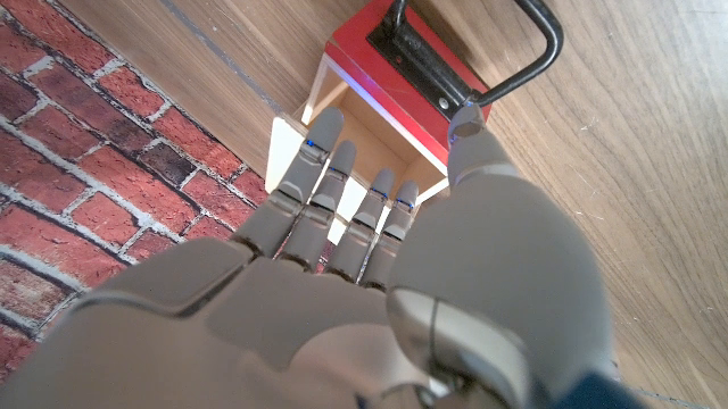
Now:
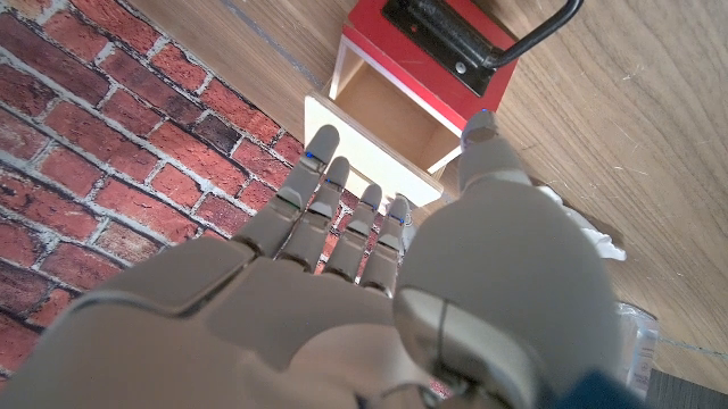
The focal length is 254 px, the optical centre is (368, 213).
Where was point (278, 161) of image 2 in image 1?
[236, 198]
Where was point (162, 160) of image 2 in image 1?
[91, 188]
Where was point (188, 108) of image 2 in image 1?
[135, 134]
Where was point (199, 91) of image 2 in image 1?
[152, 118]
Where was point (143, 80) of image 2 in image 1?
[84, 99]
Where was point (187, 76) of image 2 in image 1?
[139, 101]
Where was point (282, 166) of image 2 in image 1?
[240, 203]
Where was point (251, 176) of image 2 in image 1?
[203, 212]
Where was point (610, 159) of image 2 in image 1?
[571, 204]
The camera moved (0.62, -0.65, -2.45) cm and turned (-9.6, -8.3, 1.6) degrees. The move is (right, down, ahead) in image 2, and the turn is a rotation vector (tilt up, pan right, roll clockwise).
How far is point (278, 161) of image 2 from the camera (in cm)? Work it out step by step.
In image 1: (236, 198)
Lens distortion: small
Corrected for the turn = (236, 198) rotated by (9.6, 8.3, -1.6) degrees = (277, 160)
Shift in x = 277 - 278 = -1 px, too small to triangulate
Estimated depth: about 61.3 cm
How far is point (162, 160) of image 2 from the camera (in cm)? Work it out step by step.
In image 1: (91, 188)
Lens distortion: small
Corrected for the turn = (91, 188) rotated by (9.6, 8.3, -1.6) degrees = (154, 157)
Shift in x = 154 - 162 = -8 px, too small to triangulate
Estimated depth: about 53.1 cm
